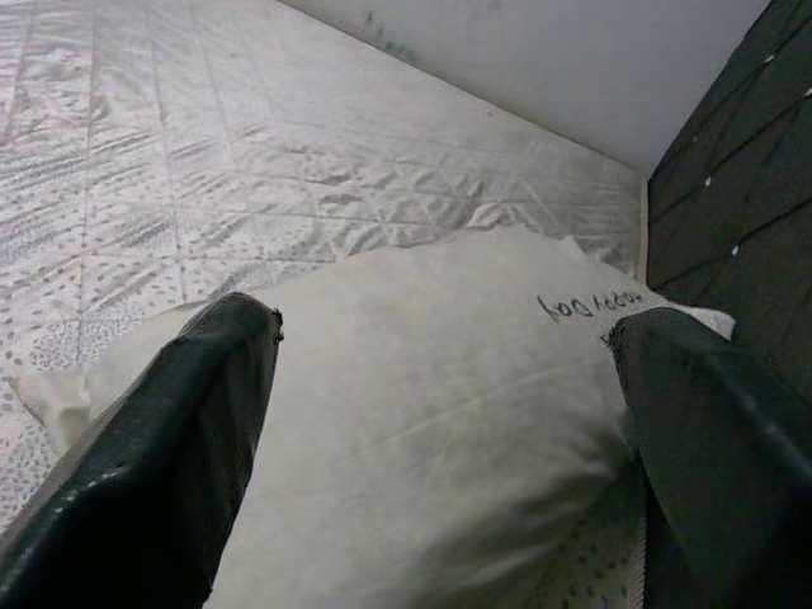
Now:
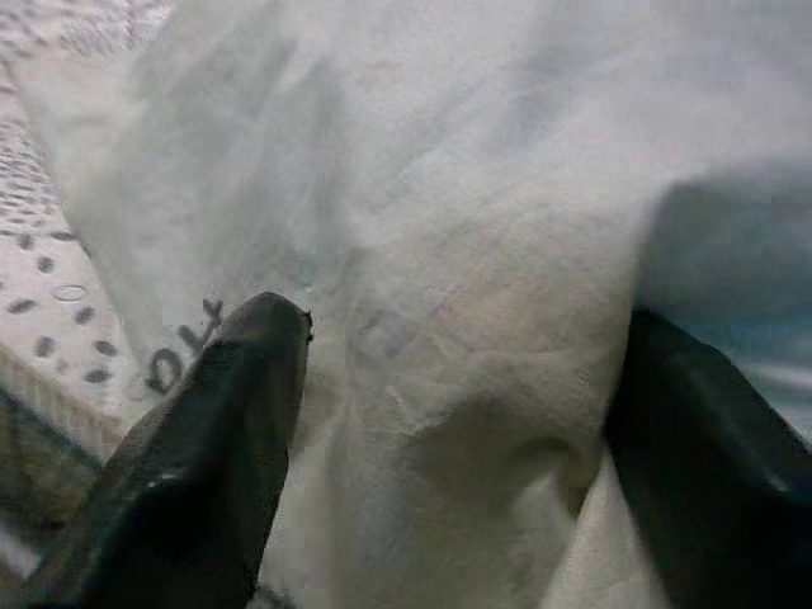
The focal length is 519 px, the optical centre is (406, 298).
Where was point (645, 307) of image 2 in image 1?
out of view
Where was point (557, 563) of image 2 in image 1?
out of view
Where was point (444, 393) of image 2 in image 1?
out of view
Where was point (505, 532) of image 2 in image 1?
out of view
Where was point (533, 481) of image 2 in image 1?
out of view
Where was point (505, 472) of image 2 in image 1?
out of view
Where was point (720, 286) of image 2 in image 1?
out of view
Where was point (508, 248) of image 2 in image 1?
out of view
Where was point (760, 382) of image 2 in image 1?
out of view
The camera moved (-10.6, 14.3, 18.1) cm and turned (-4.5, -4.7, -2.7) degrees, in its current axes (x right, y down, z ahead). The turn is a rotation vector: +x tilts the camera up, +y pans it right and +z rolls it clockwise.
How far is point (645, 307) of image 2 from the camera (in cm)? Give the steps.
Match in image 1: out of view, so can't triangulate
Estimated depth ≈ 8.3 cm
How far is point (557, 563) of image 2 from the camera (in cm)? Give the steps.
Match in image 1: out of view, so can't triangulate
Estimated depth ≈ 8.6 cm
